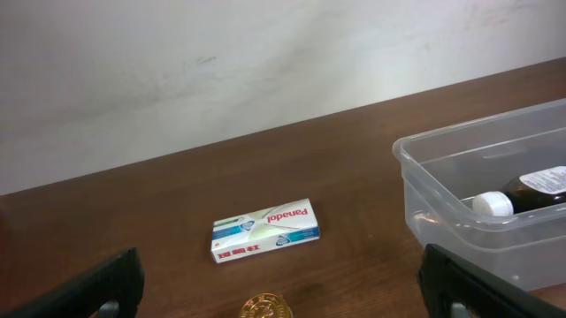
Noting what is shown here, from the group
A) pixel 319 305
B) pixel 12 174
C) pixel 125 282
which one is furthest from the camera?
pixel 12 174

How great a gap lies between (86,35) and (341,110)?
51.9cm

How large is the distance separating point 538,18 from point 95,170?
1.017 meters

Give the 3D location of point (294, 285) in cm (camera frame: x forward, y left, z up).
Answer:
(28.5, -1.0, -12.6)

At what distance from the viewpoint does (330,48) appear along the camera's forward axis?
22.82 inches

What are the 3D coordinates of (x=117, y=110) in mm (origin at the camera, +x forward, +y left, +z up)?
(583, 341, 100)

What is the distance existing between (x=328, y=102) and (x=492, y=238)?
1.499 feet

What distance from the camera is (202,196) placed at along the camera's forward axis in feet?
1.524

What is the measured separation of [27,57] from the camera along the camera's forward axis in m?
0.520

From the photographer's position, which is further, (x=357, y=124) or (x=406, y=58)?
(x=406, y=58)

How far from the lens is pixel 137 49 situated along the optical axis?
53.6 cm

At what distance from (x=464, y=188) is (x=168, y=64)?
0.538m

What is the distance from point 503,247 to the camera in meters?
0.228

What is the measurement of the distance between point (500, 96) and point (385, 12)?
0.275 meters

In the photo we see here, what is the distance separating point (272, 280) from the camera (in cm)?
29.6

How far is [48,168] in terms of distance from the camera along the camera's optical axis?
2.035 feet

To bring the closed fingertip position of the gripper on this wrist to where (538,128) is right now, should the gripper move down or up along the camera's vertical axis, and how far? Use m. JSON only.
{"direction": "up", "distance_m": 0.069}

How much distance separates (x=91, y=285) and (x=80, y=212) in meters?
0.537

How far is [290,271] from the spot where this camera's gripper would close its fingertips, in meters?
0.222

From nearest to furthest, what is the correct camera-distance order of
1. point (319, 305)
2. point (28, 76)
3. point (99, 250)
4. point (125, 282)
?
point (125, 282), point (319, 305), point (99, 250), point (28, 76)

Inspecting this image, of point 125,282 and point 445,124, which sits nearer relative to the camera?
point 125,282

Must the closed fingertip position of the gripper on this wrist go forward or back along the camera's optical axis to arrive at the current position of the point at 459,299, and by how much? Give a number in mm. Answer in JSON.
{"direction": "back", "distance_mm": 20}

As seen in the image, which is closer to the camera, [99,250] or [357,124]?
[99,250]

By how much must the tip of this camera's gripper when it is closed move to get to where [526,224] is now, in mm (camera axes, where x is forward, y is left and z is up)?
(113, -178, -14)

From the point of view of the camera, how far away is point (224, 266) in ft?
1.069

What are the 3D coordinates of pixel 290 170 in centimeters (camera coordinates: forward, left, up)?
(47.7, -1.0, -1.7)

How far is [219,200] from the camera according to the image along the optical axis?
1.447ft
